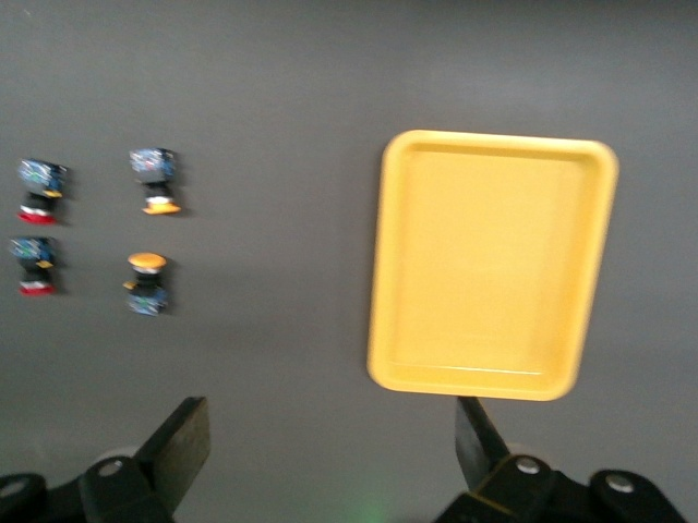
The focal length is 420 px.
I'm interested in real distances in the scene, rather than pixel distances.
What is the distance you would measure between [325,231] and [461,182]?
0.18 metres

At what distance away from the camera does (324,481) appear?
635mm

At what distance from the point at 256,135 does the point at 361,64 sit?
151 mm

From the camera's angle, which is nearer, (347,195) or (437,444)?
(347,195)

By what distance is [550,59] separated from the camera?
0.48 metres

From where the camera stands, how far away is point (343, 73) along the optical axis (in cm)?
49.3

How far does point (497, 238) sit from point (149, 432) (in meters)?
0.57

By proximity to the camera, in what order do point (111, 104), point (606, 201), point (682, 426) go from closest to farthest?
point (606, 201), point (111, 104), point (682, 426)

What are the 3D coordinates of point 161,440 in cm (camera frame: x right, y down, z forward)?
(-5.4, 5.1, 12.0)

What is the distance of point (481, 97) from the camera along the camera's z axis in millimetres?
491

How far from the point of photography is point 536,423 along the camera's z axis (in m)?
0.59

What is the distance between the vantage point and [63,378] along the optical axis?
617 mm

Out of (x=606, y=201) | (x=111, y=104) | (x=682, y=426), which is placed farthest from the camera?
(x=682, y=426)

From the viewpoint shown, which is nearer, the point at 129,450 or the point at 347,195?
the point at 347,195

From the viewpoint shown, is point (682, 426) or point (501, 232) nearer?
point (501, 232)

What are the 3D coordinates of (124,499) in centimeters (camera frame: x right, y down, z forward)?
(-5.0, 5.2, 9.2)

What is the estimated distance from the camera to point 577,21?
1.529 ft

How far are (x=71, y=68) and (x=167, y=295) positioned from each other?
304mm

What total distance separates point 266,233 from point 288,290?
0.08 meters

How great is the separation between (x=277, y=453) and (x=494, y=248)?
0.43 meters

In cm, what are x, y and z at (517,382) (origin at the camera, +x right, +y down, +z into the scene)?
(22.2, 16.1, 56.4)

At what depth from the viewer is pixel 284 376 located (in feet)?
1.95

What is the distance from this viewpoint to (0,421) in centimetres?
64.1
